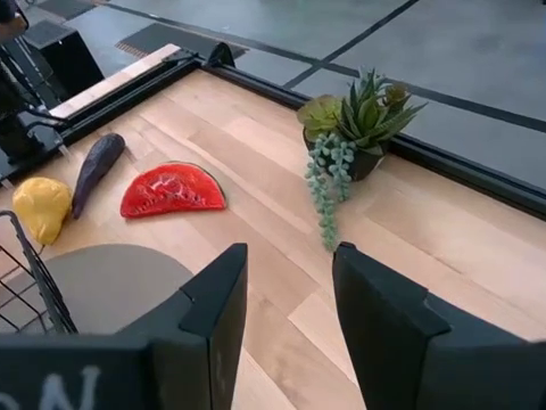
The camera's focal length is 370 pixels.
Quick one: lateral offset from the jaws to the watermelon slice (inches)?

The side-to-side move that centers the gripper on the watermelon slice is 4.7 in to the left.

What is the remaining forward travel for the fingers to reach the watermelon slice (inches)?

The approach depth from the fingertips to the watermelon slice is about 14.5 in.

